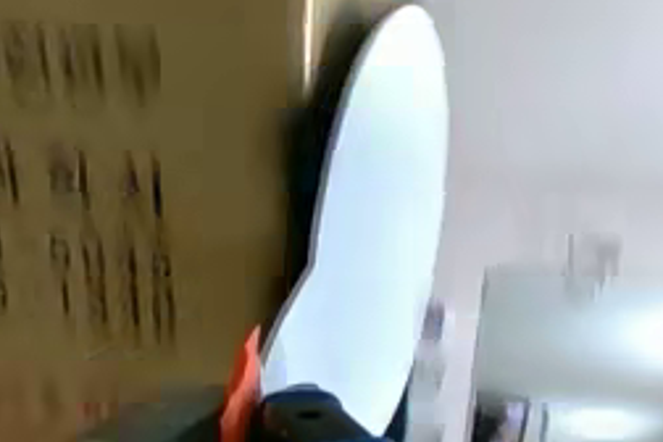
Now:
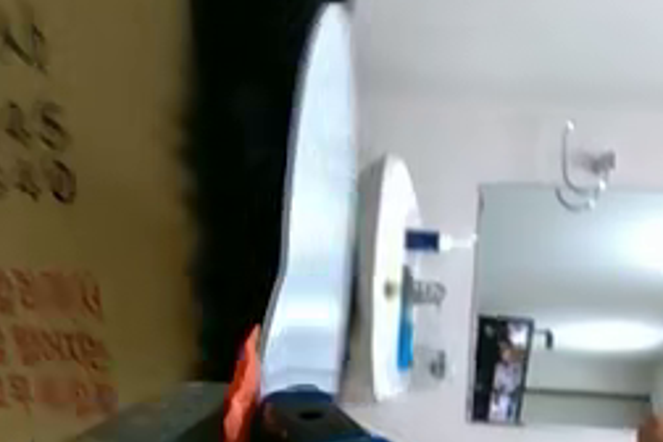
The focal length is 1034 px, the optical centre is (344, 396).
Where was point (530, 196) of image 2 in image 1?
[536, 279]
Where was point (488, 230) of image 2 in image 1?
[491, 311]
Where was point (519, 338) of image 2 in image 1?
[515, 413]
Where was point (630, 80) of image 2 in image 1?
[641, 176]
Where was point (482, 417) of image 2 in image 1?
out of view
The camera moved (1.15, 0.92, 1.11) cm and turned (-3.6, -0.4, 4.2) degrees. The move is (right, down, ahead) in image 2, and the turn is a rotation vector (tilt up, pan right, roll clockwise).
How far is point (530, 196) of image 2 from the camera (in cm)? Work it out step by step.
Same point in image 1: (536, 279)
Lens distortion: small
Without the rotation = (536, 279) rotated by (3.6, 0.4, -4.2) degrees = (534, 198)
Shift in x = 534 - 530 = 4 px, too small to triangulate
Depth ~ 251.8 cm
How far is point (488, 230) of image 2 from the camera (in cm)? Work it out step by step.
Same point in image 1: (491, 311)
Lens distortion: small
Without the rotation = (491, 311) rotated by (3.6, 0.4, -4.2) degrees = (490, 234)
Shift in y = 234 - 230 = 4 px, too small to triangulate
Depth ~ 256.1 cm
